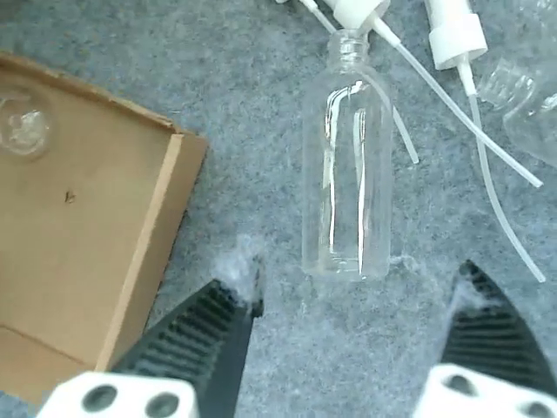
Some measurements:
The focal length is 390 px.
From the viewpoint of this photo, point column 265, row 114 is 21.1 cm away.
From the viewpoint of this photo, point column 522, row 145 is 19.3 cm away.
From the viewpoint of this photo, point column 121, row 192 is 22.4 cm away.
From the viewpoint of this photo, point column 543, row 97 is 19.0 cm away.
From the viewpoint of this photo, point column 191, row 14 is 21.3 cm away.
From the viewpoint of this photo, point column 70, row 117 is 22.5 cm away.
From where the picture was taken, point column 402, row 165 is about 20.2 cm away.
